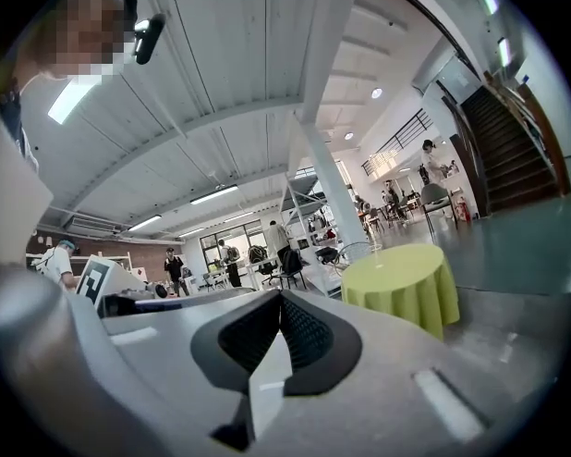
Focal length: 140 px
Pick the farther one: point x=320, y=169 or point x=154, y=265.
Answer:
point x=154, y=265
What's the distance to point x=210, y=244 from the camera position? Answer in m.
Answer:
4.41 m
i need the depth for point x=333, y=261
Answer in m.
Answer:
1.77 m
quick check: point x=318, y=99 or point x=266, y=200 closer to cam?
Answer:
point x=318, y=99
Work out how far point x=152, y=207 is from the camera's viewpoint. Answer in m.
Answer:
2.76 m
